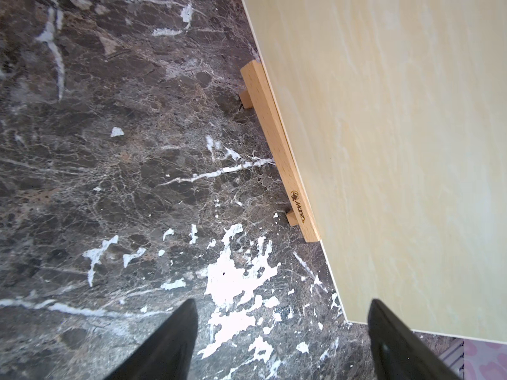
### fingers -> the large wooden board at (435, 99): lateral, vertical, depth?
right: 11.2 cm, then up: 7.3 cm, then forward: 10.3 cm

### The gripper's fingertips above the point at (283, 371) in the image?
yes

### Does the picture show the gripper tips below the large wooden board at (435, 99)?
yes

